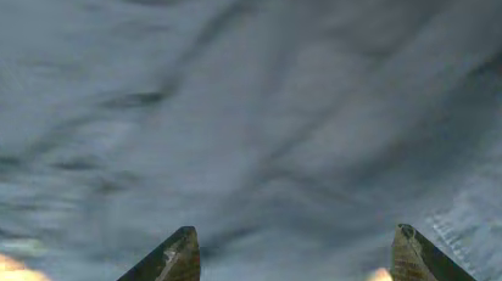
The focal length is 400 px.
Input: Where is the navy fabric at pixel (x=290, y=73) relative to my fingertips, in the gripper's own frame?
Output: Left 0.4 cm; down 3.5 cm; forward 24.1 cm.
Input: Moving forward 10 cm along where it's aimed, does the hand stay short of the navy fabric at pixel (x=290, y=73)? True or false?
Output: True.
